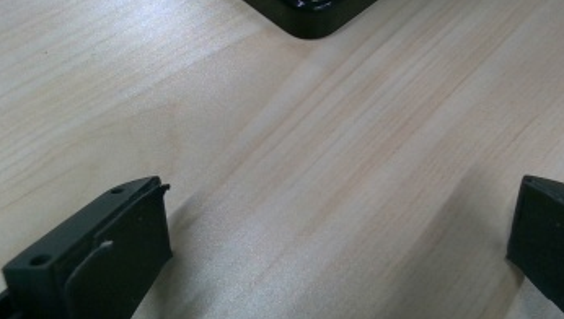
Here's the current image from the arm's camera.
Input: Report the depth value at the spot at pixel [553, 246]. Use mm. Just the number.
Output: 70
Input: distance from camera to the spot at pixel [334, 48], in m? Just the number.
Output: 0.130
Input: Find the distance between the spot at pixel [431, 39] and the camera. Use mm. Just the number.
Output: 130
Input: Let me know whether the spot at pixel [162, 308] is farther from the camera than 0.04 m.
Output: Yes.
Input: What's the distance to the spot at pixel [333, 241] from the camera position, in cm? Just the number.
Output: 9.7
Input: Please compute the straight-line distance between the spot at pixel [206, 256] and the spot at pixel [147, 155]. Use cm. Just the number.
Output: 3.8
